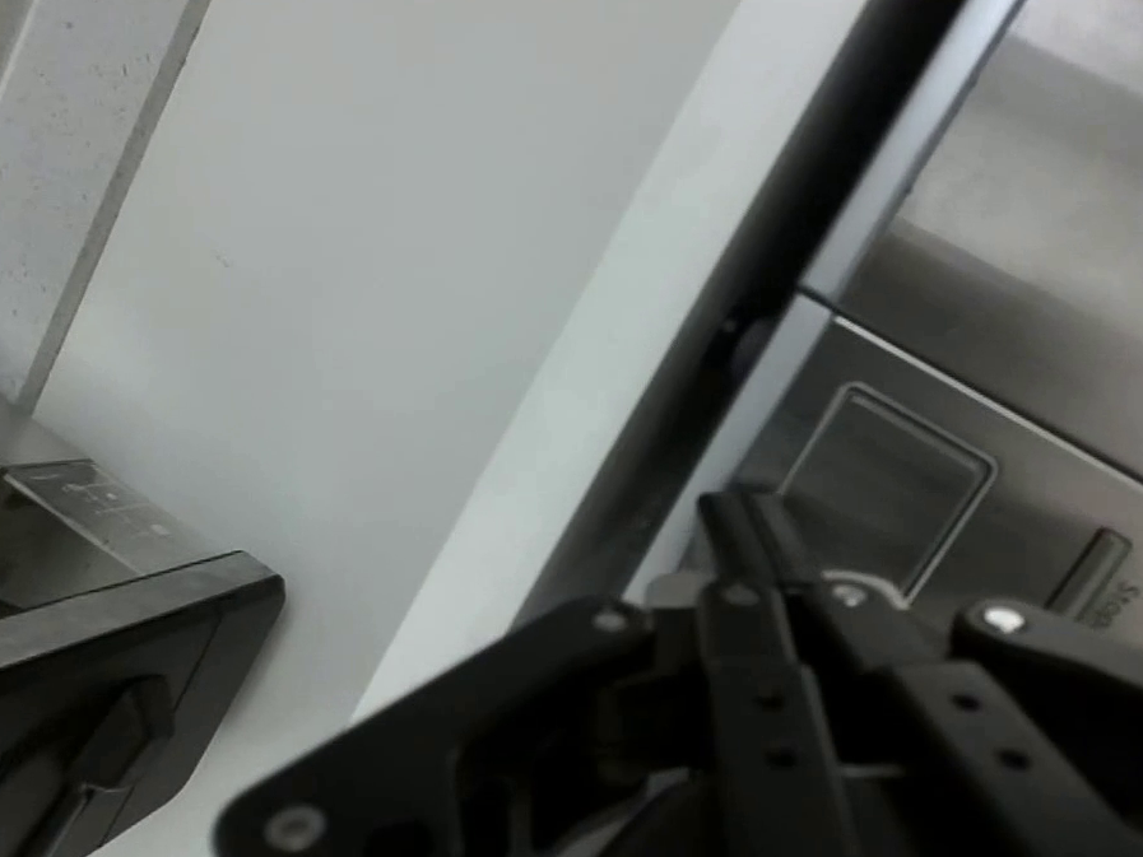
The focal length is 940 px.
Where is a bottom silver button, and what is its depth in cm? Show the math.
Position in the image: (882, 484)
Edges: (806, 447), (951, 540)
Size in the image = sqrt((951 - 806)^2 + (540 - 447)^2) = 172 px
Actual size ≈ 3.1 cm
Distance = focal length * actual size / size in the image = 940 * 3.1 / 172 = 16.9 cm
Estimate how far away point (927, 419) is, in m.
0.17
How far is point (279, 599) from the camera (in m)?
0.57
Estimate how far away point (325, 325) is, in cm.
57.9
